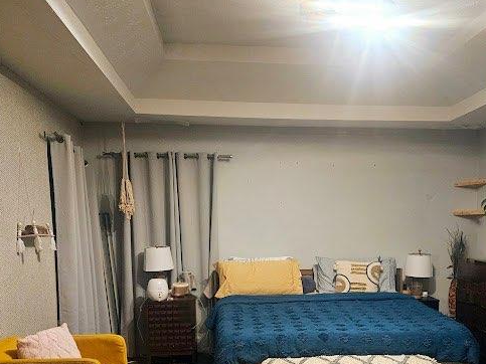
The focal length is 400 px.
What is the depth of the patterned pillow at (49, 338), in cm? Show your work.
Opposite edges: (17, 352), (80, 351)
Physical size ~ 33.7 cm
Size in pixels = sqrt((80 - 17)**2 + (352 - 351)**2) = 63 px
Depth = focal length * physical size / size in pixels = 400 * 33.7 / 63 = 214.0 cm
